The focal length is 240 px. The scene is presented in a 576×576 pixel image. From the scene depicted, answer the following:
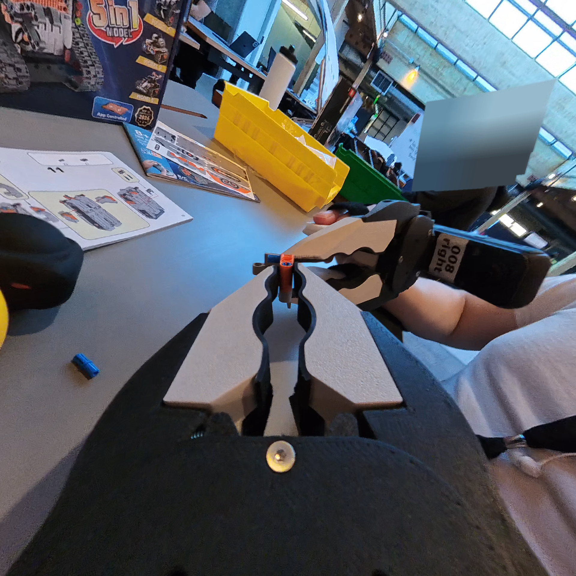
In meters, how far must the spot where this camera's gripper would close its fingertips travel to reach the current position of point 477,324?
0.343

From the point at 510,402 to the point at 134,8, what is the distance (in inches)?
21.91

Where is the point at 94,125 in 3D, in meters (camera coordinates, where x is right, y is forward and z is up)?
(-0.248, 0.309, 0.208)

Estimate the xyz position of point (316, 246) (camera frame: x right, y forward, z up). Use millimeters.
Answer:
(19, 158, 27)

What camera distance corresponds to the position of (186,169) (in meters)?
0.361

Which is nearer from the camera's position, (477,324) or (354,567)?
(354,567)

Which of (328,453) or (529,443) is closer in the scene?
(328,453)

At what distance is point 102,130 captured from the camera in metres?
0.312

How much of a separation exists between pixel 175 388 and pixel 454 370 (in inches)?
18.28

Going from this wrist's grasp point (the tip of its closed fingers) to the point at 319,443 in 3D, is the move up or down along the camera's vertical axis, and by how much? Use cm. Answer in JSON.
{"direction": "down", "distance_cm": 4.8}

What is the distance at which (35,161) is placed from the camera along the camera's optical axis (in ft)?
0.710

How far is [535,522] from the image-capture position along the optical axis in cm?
16.7

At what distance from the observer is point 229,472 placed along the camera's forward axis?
4.8 centimetres

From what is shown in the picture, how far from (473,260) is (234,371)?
0.209 meters

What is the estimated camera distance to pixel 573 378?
198mm

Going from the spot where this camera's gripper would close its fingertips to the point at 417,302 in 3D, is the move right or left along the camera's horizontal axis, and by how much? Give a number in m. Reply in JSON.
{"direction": "right", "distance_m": 0.189}

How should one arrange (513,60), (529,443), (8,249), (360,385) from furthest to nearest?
(513,60)
(529,443)
(8,249)
(360,385)

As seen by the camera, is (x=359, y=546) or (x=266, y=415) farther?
(x=266, y=415)

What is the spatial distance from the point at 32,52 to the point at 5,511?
36.6 centimetres

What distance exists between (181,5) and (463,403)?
56.8 centimetres

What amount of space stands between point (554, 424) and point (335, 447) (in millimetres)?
254

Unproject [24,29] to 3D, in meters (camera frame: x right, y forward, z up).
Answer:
(-0.237, 0.217, 0.232)

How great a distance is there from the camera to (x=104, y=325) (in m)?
0.162

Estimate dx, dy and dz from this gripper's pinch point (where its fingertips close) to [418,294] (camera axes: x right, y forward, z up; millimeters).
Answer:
(191, 198, -24)

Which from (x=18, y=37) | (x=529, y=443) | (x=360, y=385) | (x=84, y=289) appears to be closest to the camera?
(x=360, y=385)

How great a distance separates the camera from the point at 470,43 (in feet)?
14.054

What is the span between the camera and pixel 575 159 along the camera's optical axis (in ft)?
16.047
